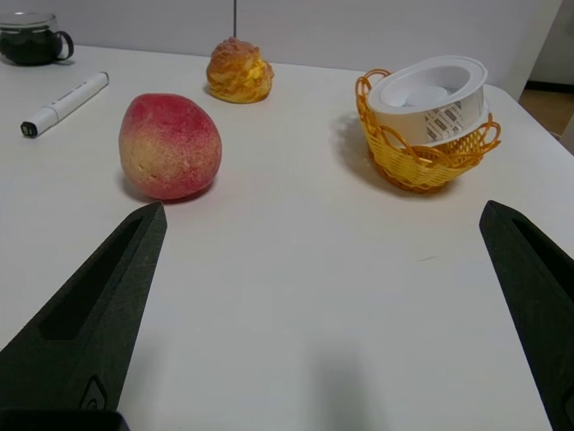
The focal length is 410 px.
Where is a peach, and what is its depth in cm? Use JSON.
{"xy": [168, 134], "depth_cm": 28.1}
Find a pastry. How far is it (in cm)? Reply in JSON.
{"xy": [239, 71], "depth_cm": 46.2}
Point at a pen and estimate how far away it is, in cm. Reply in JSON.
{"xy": [51, 113], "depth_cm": 39.8}
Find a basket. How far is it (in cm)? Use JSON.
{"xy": [420, 168], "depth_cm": 33.0}
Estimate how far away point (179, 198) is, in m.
0.327
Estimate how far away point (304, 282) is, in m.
0.266
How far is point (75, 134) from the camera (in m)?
0.398
